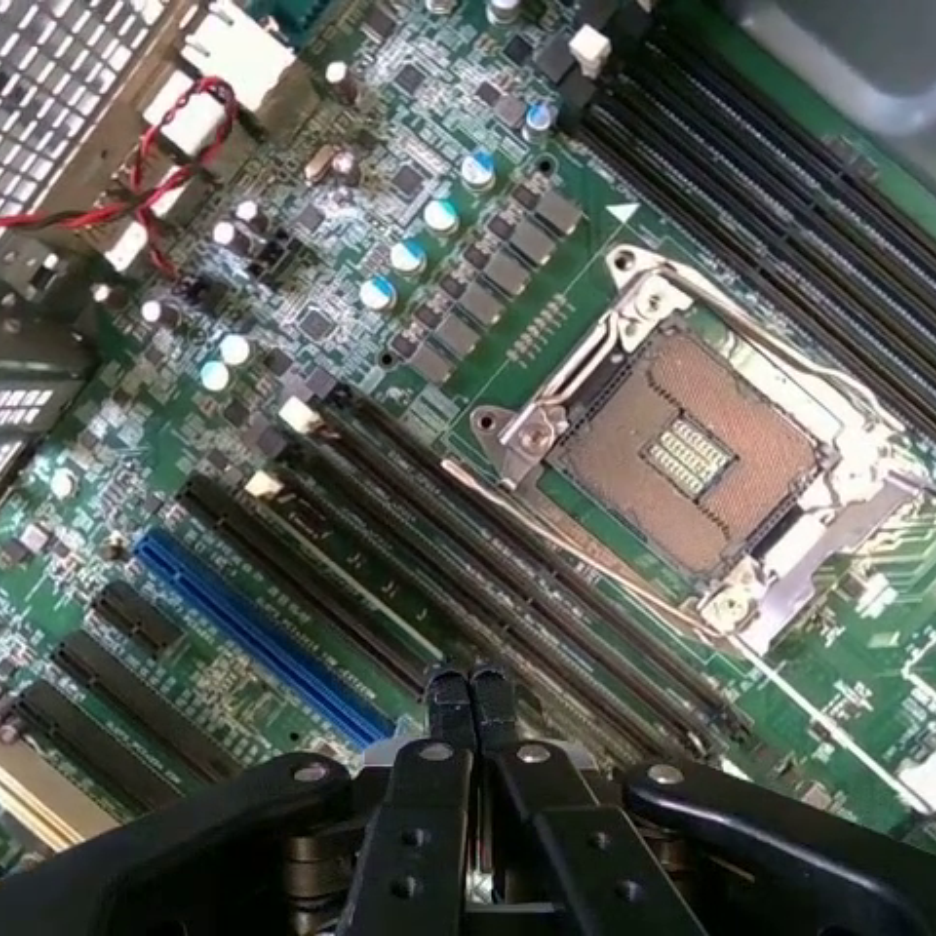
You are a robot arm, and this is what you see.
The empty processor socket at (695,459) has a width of 5.9 cm.
